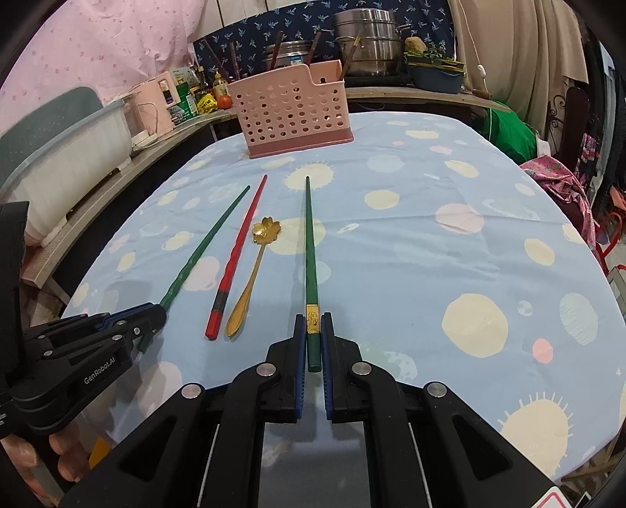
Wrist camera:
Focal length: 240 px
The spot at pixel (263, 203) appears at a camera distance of 26.7 cm.
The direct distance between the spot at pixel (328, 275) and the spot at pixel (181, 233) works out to 19.8 cm.
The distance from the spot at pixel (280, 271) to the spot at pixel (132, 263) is 21.2 cm.
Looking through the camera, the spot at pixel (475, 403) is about 9.2 cm away.
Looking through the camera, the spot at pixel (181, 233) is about 26.3 cm away.
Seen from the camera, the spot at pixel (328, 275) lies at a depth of 17.6 cm.
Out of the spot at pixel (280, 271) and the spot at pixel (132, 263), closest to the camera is the spot at pixel (280, 271).
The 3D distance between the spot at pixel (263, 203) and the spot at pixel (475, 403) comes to 26.8 cm.
